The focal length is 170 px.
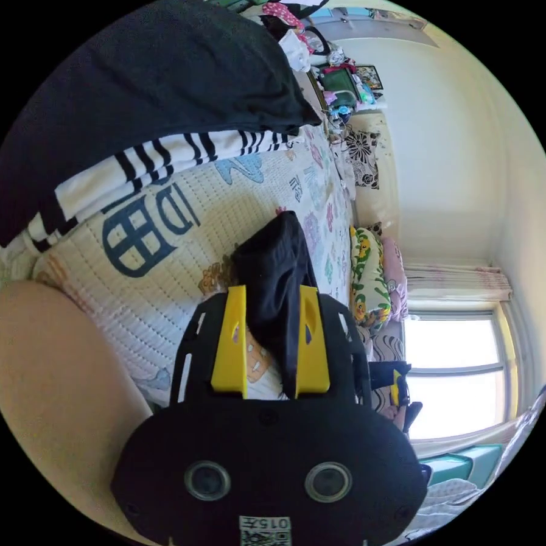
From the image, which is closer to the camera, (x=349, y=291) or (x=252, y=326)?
(x=252, y=326)

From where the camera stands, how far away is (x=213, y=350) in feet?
0.233

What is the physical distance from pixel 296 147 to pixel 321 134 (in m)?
0.642

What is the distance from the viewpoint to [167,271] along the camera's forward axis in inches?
4.60

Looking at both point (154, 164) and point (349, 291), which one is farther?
point (349, 291)

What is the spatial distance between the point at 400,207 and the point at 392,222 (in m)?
0.214

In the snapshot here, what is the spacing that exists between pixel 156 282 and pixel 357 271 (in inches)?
58.13

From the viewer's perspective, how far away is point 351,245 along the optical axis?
4.405ft

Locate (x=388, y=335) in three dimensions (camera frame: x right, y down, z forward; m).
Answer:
(1.044, 0.545, 1.262)

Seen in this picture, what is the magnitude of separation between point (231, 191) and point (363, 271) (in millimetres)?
1399

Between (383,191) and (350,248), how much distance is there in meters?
0.953

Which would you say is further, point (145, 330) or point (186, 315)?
point (186, 315)

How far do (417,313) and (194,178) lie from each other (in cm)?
231.6

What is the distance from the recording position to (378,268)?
1.304 meters

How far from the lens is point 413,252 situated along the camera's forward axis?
1846 millimetres

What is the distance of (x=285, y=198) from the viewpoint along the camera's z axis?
0.306 m

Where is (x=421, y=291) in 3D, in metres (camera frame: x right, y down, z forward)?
(1.676, 0.181, 1.480)

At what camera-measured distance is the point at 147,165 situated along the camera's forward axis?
8.3cm

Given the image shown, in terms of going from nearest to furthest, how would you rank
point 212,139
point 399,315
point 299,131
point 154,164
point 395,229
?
point 154,164 < point 212,139 < point 299,131 < point 399,315 < point 395,229

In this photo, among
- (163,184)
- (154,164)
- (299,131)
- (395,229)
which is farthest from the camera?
(395,229)

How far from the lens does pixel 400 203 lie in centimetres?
157.6

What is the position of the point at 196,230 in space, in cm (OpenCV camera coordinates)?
(-6.9, -3.9, 14.3)

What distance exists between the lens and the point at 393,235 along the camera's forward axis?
6.058ft
